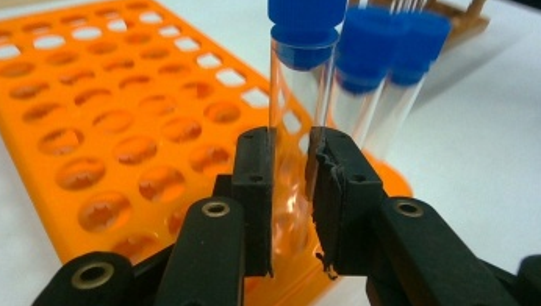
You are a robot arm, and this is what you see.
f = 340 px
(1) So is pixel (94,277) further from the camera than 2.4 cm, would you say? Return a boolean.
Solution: True
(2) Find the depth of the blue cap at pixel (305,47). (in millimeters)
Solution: 63 mm.
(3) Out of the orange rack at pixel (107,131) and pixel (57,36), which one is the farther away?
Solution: Pixel (57,36).
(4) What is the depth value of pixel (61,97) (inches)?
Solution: 6.3 in.
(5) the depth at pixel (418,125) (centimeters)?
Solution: 25.7 cm.
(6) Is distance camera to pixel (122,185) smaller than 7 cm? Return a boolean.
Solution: False
